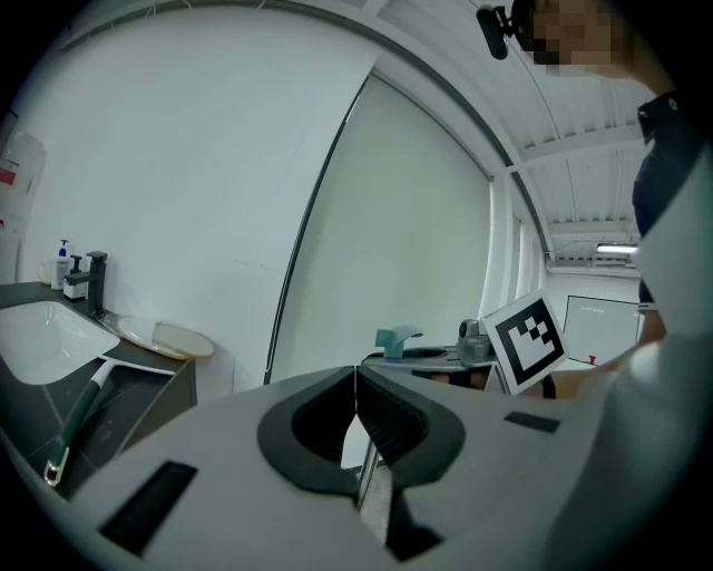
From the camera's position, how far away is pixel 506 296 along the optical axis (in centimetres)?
127.4

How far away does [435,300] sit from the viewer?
1041mm

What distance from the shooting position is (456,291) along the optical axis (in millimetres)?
1144

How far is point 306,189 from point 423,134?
45.96 inches

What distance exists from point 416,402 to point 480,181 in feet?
6.871

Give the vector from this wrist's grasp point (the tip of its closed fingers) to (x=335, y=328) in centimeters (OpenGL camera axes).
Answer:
(-10.3, -15.2, -66.5)

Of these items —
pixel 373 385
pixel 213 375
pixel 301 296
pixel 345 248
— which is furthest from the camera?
pixel 345 248

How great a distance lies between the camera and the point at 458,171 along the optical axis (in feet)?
3.745

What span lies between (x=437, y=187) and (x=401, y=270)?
2.254 feet

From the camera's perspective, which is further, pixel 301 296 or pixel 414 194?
pixel 414 194

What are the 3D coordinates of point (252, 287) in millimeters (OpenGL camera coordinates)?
(-300, -6, -442)

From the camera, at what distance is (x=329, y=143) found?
1.650ft

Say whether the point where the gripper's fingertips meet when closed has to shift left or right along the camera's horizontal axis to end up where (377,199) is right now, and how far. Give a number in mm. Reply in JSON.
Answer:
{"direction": "right", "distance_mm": 102}

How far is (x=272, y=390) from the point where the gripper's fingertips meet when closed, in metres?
0.063

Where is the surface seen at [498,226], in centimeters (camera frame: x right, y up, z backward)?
(143.0, 58.3, -134.3)

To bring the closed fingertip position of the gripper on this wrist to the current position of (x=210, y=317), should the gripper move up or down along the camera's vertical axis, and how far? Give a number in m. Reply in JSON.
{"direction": "down", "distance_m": 0.040}

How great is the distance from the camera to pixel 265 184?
0.434 meters

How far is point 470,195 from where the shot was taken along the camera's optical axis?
121.8 centimetres

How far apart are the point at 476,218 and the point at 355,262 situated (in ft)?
4.165

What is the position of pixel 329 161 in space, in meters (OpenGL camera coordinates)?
(-0.130, 0.601, -0.703)

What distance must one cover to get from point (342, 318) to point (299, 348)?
9.58 inches

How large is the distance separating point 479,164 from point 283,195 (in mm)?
2003

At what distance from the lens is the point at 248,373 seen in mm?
443

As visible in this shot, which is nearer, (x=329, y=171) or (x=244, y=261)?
(x=244, y=261)

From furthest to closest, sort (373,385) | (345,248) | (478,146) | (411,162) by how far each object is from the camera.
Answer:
(478,146) > (411,162) > (345,248) > (373,385)

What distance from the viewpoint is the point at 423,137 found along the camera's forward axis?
3.160ft

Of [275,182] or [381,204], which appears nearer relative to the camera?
[275,182]
